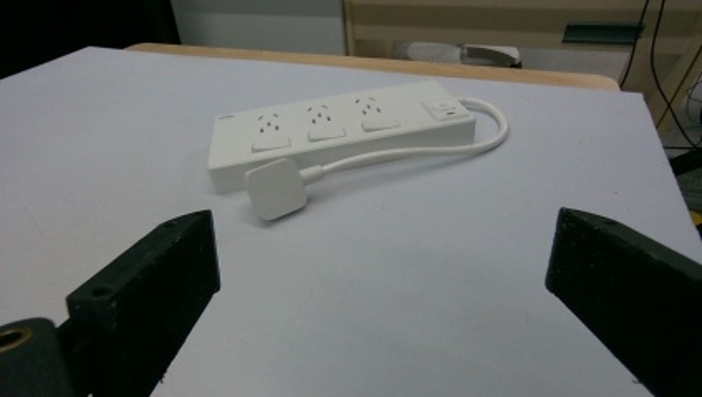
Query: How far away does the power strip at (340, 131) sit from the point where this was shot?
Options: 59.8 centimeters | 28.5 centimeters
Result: 28.5 centimeters
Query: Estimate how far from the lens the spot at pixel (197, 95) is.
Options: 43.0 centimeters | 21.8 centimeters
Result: 43.0 centimeters
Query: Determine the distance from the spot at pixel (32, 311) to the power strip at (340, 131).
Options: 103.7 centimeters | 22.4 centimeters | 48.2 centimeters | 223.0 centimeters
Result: 22.4 centimeters
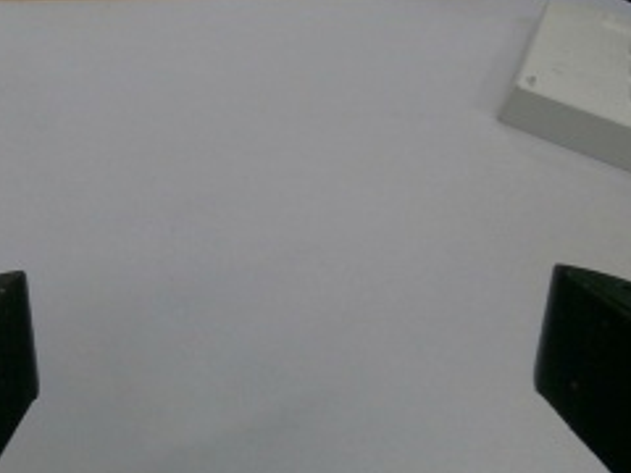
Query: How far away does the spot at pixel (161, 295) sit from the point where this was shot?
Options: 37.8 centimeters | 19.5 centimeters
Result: 19.5 centimeters
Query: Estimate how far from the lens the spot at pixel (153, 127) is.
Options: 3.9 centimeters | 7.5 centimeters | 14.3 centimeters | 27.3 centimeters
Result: 27.3 centimeters
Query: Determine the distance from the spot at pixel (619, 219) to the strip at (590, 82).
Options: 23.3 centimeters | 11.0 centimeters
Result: 11.0 centimeters
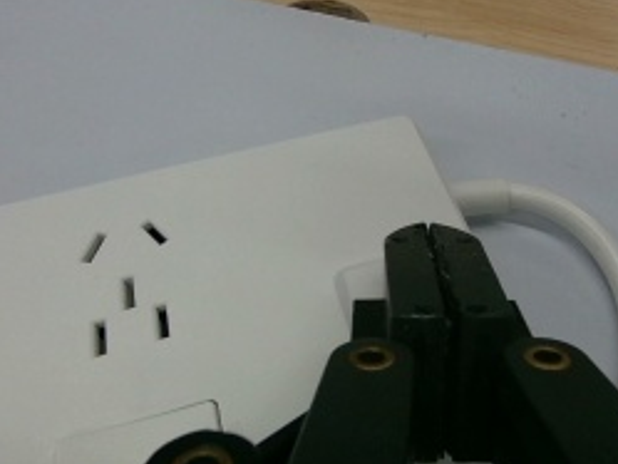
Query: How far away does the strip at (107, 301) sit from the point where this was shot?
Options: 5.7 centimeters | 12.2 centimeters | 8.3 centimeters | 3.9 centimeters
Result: 12.2 centimeters
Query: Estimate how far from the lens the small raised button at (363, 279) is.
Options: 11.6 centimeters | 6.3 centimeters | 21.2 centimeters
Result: 11.6 centimeters
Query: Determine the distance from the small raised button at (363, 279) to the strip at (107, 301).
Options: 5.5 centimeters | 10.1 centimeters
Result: 5.5 centimeters
